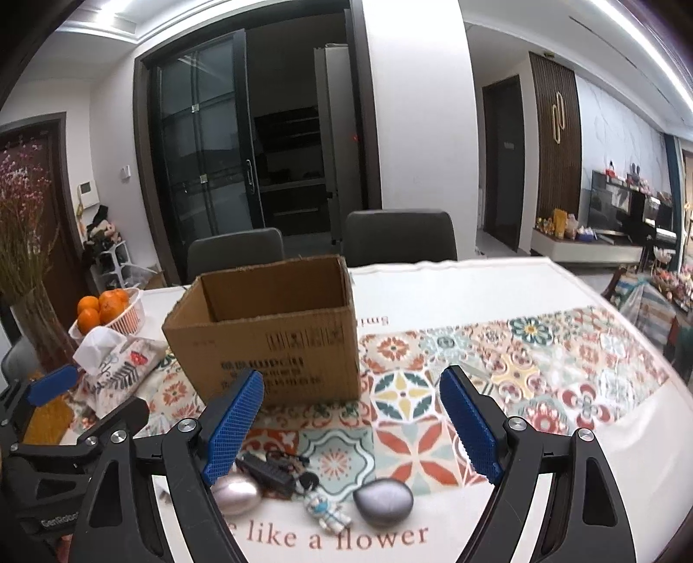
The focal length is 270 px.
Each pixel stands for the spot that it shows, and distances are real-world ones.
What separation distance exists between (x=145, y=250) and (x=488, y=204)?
3937 mm

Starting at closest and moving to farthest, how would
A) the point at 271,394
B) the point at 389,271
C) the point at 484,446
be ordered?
the point at 484,446
the point at 271,394
the point at 389,271

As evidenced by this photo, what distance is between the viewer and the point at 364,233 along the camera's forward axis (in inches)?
33.85

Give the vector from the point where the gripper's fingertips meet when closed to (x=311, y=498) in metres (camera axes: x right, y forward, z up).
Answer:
(-0.038, 0.072, -0.155)

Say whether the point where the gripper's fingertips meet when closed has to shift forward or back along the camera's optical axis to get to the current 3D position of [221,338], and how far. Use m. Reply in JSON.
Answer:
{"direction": "forward", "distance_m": 0.135}

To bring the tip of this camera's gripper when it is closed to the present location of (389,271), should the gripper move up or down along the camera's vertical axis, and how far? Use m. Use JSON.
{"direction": "up", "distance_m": 0.106}

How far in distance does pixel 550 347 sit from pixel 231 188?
171.8 centimetres

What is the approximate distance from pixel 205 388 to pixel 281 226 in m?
3.300

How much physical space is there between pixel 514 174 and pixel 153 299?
340.4 centimetres

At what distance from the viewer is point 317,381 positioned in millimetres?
310

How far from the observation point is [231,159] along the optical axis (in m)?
1.350

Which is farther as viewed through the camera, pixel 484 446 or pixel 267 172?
pixel 267 172

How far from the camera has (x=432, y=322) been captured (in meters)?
0.478

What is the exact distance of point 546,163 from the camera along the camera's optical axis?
1.843 m

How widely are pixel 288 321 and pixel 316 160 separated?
11.121 ft

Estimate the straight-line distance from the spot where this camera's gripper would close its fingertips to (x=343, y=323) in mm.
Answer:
139

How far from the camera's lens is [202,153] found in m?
1.317

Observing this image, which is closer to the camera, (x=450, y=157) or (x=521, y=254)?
(x=450, y=157)

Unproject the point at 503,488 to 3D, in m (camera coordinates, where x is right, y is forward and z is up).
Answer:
(0.038, 0.045, -0.047)

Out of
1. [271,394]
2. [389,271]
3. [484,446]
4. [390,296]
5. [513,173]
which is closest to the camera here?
[484,446]

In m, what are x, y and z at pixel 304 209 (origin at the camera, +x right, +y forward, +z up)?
(-0.586, 3.259, 1.139)

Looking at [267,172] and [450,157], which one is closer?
[450,157]

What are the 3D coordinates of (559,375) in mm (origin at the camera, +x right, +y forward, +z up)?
(328, 312, -121)

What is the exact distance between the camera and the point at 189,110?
1.150 metres

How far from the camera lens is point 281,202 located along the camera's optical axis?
320.8 cm

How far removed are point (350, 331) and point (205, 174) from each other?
1.659m

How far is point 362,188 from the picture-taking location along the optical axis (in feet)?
5.091
